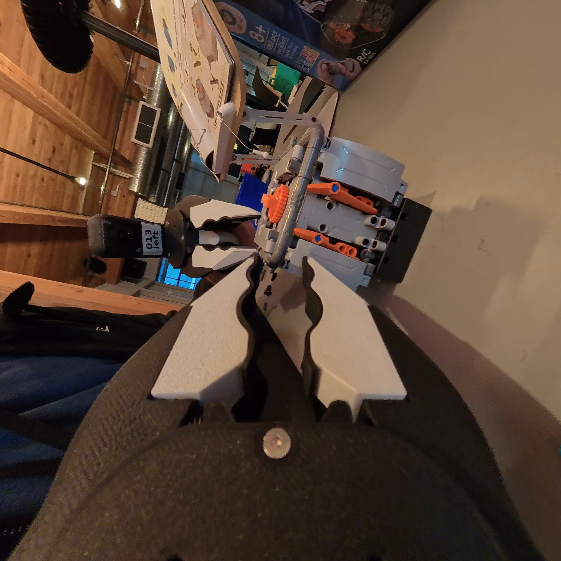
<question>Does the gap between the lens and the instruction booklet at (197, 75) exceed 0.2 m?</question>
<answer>yes</answer>
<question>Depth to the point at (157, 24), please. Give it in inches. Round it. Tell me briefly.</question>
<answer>From where the picture was taken, the point at (157, 24) is about 17 in away.</answer>
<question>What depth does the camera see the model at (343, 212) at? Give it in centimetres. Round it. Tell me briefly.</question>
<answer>In camera coordinates, the model at (343, 212) has a depth of 16 cm.</answer>
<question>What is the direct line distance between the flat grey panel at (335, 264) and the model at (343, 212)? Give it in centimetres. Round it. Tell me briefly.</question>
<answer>The flat grey panel at (335, 264) and the model at (343, 212) are 4 cm apart.</answer>
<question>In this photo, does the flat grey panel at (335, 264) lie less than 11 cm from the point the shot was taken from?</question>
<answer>no</answer>
